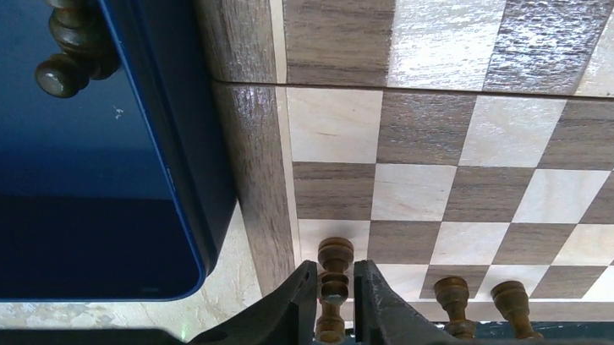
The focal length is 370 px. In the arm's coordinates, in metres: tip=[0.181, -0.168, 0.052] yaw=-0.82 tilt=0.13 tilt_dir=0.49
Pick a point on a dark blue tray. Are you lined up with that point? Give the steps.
Dark blue tray: pixel (116, 189)
Spot straight below the gripper: (340, 267)
Error right in the picture ≈ -0.104 m
Error up in the picture ≈ 0.012 m
Picture right, in the arm's axes = (cos(yaw), sin(yaw)) = (cos(-0.82), sin(-0.82)) = (0.682, -0.731)
Picture up, in the arm's axes = (-sin(yaw), cos(yaw)) = (0.731, 0.682)
Move = error right × picture right + error up × picture up = -0.104 × (0.682, -0.731) + 0.012 × (0.731, 0.682) = (-0.062, 0.084) m
Target = tip + move = (0.181, -0.168) + (-0.062, 0.084) = (0.119, -0.084) m
Length of the move = √((-0.062)² + 0.084²) = 0.104 m
Lined up (within 0.02 m)? 0.104 ≥ 0.02, so no
